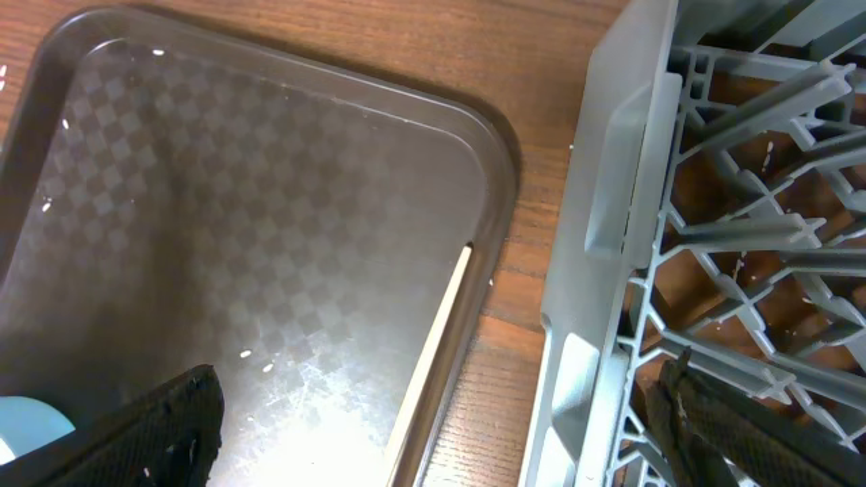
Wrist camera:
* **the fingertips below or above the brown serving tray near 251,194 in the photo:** below
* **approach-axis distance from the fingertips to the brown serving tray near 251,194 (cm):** 17.4
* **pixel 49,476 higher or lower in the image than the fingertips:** lower
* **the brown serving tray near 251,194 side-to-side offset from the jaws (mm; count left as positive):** 106
